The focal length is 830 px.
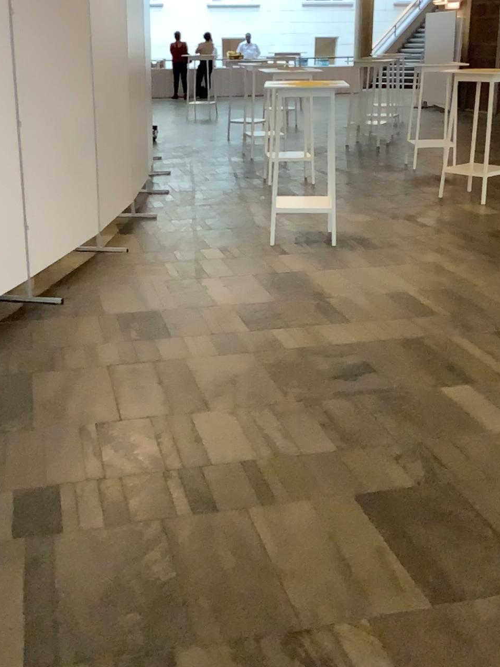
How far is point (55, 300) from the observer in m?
4.96

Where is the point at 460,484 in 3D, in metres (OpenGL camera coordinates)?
(0.73, -0.52, -2.98)

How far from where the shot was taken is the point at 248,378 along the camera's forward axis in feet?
12.7

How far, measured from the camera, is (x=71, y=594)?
94.8 inches

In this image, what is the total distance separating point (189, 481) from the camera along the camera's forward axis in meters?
3.00

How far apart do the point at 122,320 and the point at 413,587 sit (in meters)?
2.60

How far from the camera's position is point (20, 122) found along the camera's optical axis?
4.64 meters

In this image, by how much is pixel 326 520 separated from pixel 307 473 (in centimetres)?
31

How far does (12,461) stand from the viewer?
312 cm

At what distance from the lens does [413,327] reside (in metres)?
4.52

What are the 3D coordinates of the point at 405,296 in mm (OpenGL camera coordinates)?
(926, 224, -5005)

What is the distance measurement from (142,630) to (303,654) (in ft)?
1.41

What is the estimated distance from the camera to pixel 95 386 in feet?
12.4

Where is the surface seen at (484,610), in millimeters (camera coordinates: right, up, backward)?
(635, -750, -2362)

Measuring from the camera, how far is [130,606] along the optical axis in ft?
7.74
